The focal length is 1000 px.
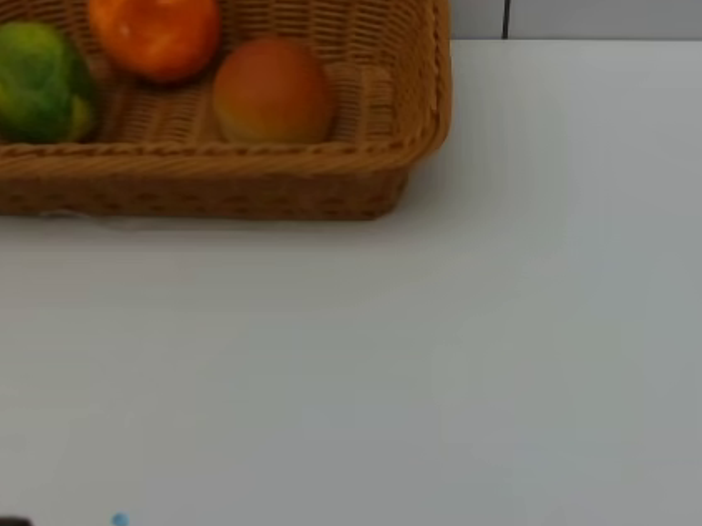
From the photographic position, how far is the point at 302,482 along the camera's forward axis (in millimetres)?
438

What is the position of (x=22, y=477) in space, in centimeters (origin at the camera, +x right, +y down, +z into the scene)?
(-14.4, 9.4, 44.8)

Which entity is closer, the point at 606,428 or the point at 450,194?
the point at 606,428

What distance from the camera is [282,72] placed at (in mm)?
558

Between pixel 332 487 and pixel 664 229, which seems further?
pixel 664 229

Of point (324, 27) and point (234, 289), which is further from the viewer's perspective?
point (324, 27)

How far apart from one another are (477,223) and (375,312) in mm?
87

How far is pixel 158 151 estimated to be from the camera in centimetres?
50.2

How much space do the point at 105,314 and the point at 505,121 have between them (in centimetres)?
26.8

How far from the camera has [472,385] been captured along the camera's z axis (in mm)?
471

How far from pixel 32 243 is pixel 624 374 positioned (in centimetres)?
32.2

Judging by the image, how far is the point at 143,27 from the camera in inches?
23.37

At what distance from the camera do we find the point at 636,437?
445 millimetres

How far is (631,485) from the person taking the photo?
427 mm

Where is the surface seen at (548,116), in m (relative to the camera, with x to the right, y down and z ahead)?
(0.123, -0.091, 0.621)

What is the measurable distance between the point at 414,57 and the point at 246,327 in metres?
0.198

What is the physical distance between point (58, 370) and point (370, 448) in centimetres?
15.9

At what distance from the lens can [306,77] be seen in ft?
1.848

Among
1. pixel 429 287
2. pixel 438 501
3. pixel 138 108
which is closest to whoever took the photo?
pixel 438 501

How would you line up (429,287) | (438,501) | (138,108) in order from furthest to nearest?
1. (138,108)
2. (429,287)
3. (438,501)

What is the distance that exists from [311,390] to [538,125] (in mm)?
244

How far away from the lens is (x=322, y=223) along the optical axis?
559 millimetres

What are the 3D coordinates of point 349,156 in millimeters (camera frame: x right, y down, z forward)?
(-1, -52, 493)
